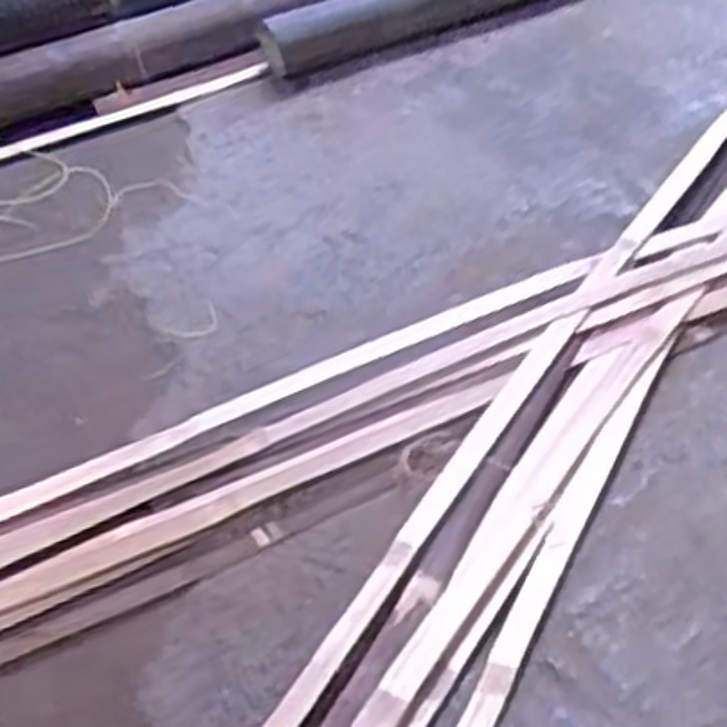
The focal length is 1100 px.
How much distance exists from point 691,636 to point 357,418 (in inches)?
11.56

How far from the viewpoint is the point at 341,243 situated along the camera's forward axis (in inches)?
41.91

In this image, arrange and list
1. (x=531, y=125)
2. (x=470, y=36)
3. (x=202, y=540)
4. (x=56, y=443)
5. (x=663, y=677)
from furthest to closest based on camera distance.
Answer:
(x=470, y=36) > (x=531, y=125) > (x=56, y=443) > (x=202, y=540) > (x=663, y=677)

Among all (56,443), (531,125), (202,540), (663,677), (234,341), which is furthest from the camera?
(531,125)

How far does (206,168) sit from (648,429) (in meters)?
0.587

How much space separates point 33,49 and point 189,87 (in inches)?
6.99

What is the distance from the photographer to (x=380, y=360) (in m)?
0.882

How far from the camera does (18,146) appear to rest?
4.068 ft

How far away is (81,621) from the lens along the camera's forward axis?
0.753 m

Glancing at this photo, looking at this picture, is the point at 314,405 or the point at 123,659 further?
the point at 314,405

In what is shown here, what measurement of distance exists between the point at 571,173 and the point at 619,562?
498 mm

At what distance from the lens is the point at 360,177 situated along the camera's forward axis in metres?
1.125

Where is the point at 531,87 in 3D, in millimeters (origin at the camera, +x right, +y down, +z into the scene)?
(191, -314, 1234)

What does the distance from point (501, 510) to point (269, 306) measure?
0.335 metres

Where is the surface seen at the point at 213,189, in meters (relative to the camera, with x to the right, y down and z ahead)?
(-0.157, -0.182, 1.160)

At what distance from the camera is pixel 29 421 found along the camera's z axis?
0.904 m

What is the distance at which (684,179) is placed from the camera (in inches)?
40.89

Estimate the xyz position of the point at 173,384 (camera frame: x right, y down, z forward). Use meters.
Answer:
(-0.160, 0.017, 0.945)

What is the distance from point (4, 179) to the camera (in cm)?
118.7

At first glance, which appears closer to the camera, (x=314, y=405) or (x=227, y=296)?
(x=314, y=405)

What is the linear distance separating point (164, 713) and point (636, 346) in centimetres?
45.4

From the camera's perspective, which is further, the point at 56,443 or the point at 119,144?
the point at 119,144

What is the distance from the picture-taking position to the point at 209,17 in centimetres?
131.9
